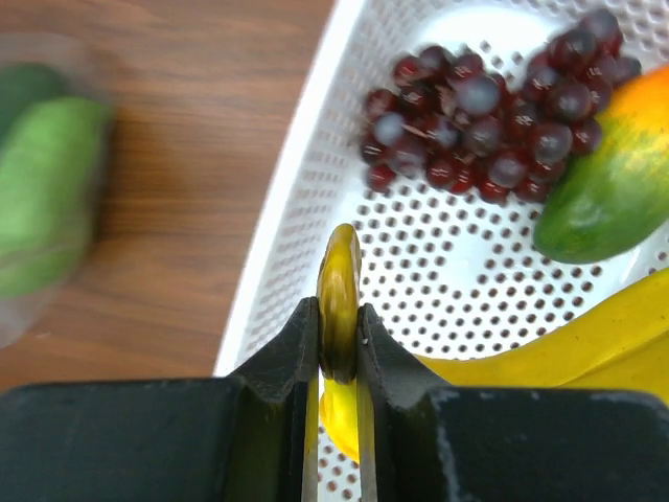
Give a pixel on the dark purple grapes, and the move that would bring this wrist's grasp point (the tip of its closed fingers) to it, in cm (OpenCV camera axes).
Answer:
(491, 116), offset (7.6, -8.9, 5.6)

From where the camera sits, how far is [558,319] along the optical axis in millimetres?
284

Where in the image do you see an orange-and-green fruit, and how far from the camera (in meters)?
[612,178], 0.208 meters

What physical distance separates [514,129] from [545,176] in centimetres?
3.0

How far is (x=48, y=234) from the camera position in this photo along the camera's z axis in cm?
25.9

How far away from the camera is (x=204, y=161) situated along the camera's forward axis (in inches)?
12.42

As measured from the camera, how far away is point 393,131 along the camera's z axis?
0.223 metres

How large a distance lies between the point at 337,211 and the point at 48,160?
0.624ft

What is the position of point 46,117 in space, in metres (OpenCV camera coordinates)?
(-0.199, -0.094, 0.272)

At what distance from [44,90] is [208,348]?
23.0cm

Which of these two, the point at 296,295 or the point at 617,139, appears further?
the point at 296,295

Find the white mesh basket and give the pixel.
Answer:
(294, 241)

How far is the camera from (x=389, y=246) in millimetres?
295

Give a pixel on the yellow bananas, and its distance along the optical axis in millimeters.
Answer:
[544,346], 191 millimeters

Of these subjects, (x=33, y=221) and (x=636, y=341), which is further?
(x=33, y=221)

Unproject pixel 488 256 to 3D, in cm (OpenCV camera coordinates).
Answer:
(10.1, -0.1, 28.4)

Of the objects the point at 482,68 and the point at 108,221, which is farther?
the point at 108,221

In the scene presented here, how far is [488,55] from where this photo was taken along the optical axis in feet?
0.828

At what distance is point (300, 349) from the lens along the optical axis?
9.5 centimetres

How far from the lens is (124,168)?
1.082 feet

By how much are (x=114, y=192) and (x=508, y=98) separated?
0.994ft
